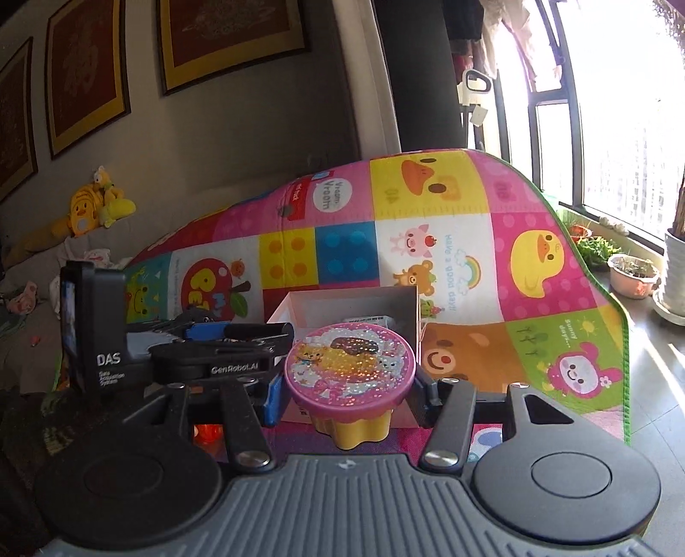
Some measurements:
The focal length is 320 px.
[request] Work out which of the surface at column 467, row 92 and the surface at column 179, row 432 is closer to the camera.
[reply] The surface at column 179, row 432.
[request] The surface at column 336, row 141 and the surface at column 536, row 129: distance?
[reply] 233.1 centimeters.
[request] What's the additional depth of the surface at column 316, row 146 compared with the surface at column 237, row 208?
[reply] 63.6 centimeters.
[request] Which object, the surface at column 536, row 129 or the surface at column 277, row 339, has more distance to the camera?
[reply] The surface at column 536, row 129.
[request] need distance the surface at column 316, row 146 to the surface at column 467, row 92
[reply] 73.6 centimeters.
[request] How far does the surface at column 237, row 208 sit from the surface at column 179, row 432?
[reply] 59.0 centimeters.
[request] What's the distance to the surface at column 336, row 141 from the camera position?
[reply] 121.9 centimeters.
